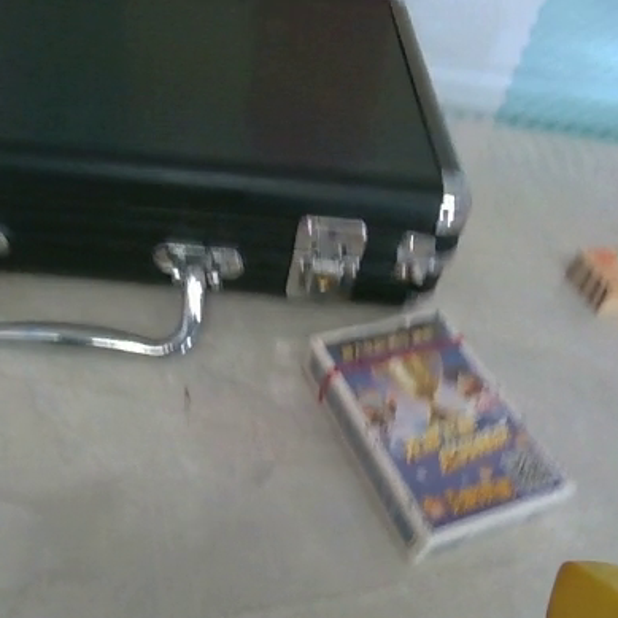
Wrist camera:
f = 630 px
Query: After rotating the image a quarter turn to the left, would the handle at pixel x=75, y=334 sit below or above the small printed card pack at pixel x=437, y=428?
Result: below
Query: Turning the photo 90 degrees so its right edge becomes the bottom, would the handle at pixel x=75, y=334 be below or above the gripper?
Result: above
Query: Would a gripper entering from the right border of the photo reach the small printed card pack at pixel x=437, y=428 sooner than one entering from the left border?
Result: yes
